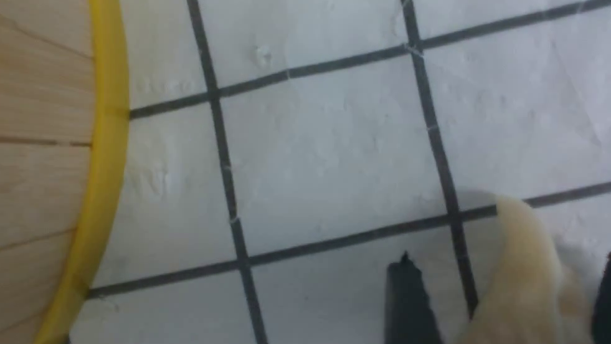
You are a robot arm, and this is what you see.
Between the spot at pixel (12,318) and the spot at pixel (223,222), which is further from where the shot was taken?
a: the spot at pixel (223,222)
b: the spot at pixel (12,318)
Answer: a: the spot at pixel (223,222)
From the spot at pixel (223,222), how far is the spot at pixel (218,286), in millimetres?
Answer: 16 mm
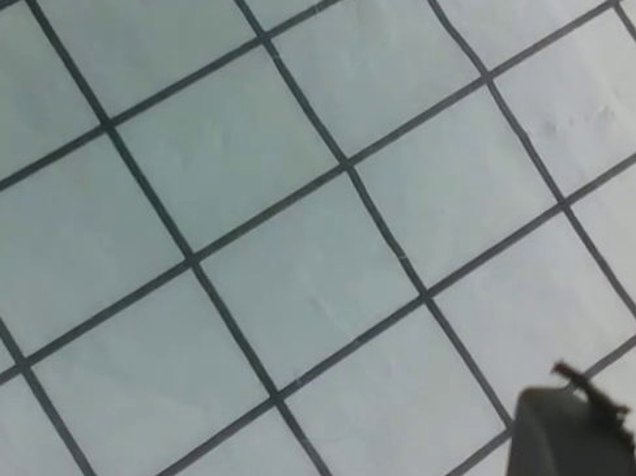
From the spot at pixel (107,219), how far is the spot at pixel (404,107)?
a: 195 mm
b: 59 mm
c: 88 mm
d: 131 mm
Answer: c: 88 mm
